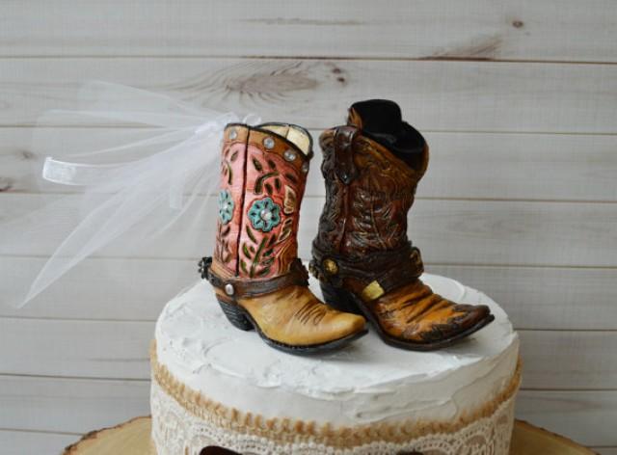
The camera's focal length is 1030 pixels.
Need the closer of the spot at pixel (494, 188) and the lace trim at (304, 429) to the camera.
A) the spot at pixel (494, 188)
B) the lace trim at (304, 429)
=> B) the lace trim at (304, 429)
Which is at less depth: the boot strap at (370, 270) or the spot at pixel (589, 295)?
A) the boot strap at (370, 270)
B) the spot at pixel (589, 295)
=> A) the boot strap at (370, 270)
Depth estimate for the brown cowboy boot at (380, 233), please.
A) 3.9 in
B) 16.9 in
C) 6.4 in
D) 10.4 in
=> B) 16.9 in
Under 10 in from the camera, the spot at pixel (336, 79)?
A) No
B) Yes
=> A) No
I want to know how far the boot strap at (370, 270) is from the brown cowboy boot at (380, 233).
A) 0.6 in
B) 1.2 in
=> A) 0.6 in
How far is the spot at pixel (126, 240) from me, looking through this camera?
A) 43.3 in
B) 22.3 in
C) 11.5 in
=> B) 22.3 in
